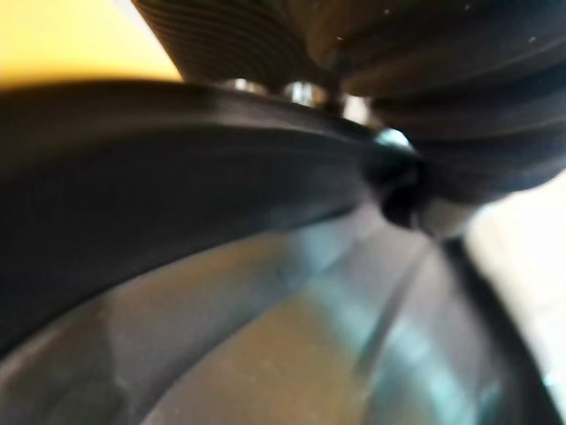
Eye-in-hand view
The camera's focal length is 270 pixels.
Not the pixel distance, the real one: how far is point (17, 323) from point (385, 118) in m? Return JSON.
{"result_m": 0.131}
How far away does point (385, 118) sit from the point where this was shot in m? Return JSON.
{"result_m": 0.083}
In three-dimensional space, how far apart are point (287, 33) and point (147, 229) in m? Return JSON.
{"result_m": 0.076}
Which is nearest the camera out of point (147, 229) and point (550, 121)? Return JSON.
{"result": "point (550, 121)"}
Which has the larger distance to the camera, point (133, 295) or point (287, 33)? Return JSON.
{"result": "point (133, 295)"}
How far does the camera sit from point (529, 173) in m? Return JSON.
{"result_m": 0.078}
Could you estimate how far point (17, 323) is from the camera in m? Return JSON.
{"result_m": 0.083}
